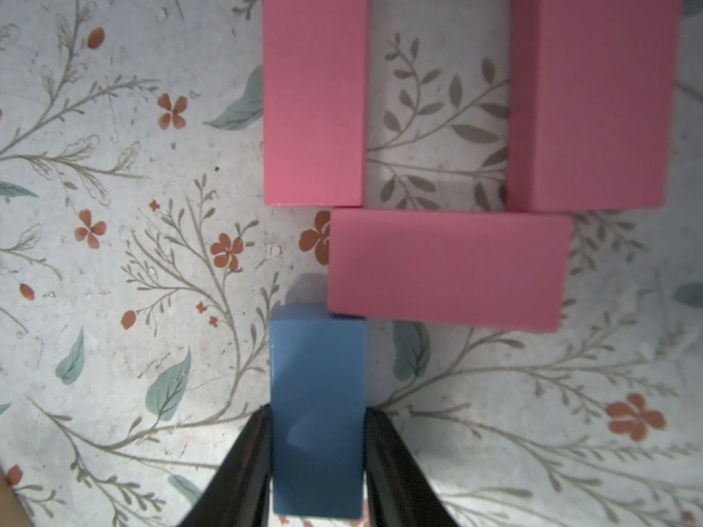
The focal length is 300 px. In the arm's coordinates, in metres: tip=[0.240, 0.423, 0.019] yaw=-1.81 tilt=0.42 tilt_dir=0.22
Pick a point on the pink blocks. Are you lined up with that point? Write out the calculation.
Pink blocks: at (447, 268)
Where the gripper would land: (323, 427)
Offset right in the picture ≈ 0.034 m
Offset up in the picture ≈ 0.050 m
Picture right, in the arm's axes = (cos(yaw), sin(yaw)) = (cos(-1.81), sin(-1.81)) = (-0.237, -0.972)
Picture up, in the arm's axes = (-sin(yaw), cos(yaw)) = (0.972, -0.237)
Move = offset right × picture right + offset up × picture up = 0.034 × (-0.237, -0.972) + 0.050 × (0.972, -0.237) = (0.041, -0.045) m
Goal = tip + move = (0.240, 0.423) + (0.041, -0.045) = (0.281, 0.378) m
Length of the move = √(0.041² + (-0.045)²) = 0.061 m
Lined up (within 0.02 m)? 0.061 ≥ 0.02, so no
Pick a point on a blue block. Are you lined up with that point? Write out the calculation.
Blue block: at (319, 356)
Where the gripper would land: (323, 427)
Offset right in the picture ≈ -0.001 m
Offset up in the picture ≈ 0.025 m
Picture right, in the arm's axes = (cos(yaw), sin(yaw)) = (cos(-1.81), sin(-1.81)) = (-0.237, -0.972)
Picture up, in the arm's axes = (-sin(yaw), cos(yaw)) = (0.972, -0.237)
Move = offset right × picture right + offset up × picture up = -0.001 × (-0.237, -0.972) + 0.025 × (0.972, -0.237) = (0.025, -0.005) m
Goal = tip + move = (0.240, 0.423) + (0.025, -0.005) = (0.265, 0.418) m
Length of the move = √(0.025² + (-0.005)²) = 0.025 m
Lined up (within 0.02 m)? 0.025 ≥ 0.02, so no
